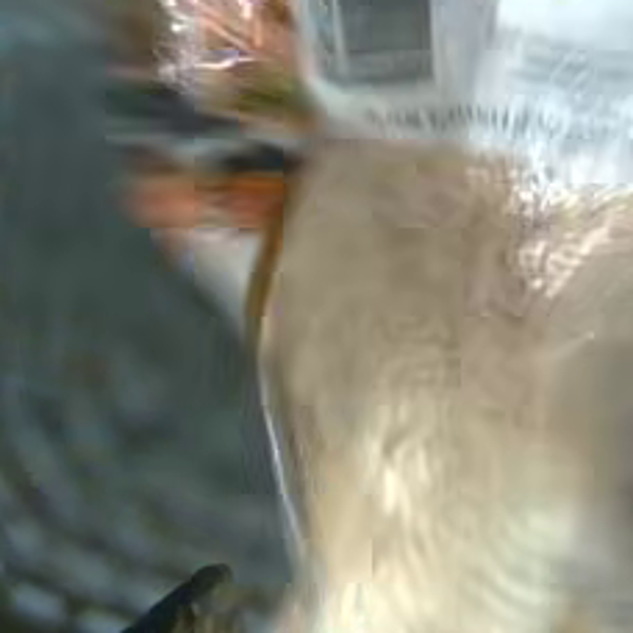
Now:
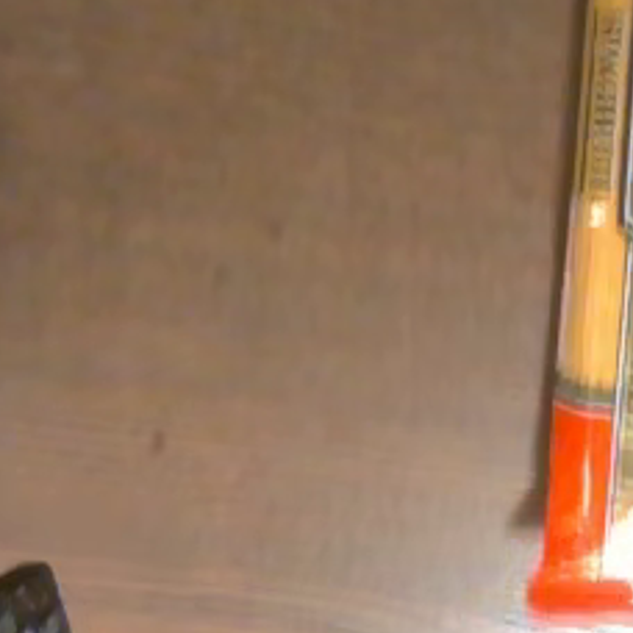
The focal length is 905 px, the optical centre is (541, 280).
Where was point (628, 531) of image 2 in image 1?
out of view
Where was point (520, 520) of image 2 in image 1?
out of view
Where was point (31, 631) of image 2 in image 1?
on the gripper
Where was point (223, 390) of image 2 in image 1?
out of view
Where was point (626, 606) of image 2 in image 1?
out of view
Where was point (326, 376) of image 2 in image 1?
out of view
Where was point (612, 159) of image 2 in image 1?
out of view
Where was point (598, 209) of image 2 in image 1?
out of view
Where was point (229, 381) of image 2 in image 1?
out of view
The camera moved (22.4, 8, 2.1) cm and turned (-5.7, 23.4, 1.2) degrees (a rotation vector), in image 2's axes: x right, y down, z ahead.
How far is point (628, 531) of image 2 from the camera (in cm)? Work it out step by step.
Same point in image 1: out of view, so can't triangulate
Estimated depth ≈ 28.0 cm
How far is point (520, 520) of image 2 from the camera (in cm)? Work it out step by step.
Same point in image 1: out of view, so can't triangulate
Estimated depth ≈ 30.5 cm
